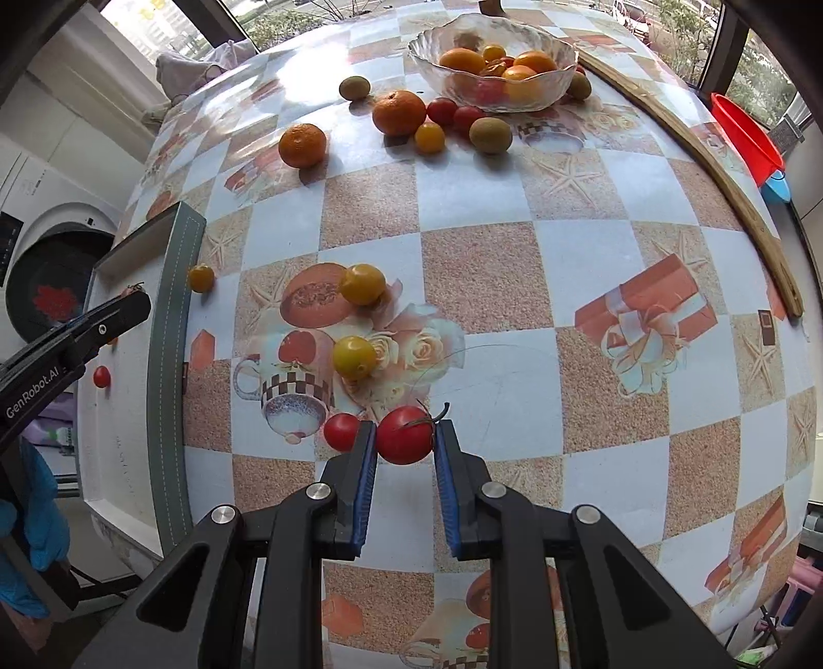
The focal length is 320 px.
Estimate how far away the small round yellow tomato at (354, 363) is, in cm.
16.0
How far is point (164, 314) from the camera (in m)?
0.185
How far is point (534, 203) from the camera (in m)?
0.160
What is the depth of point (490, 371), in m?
0.150
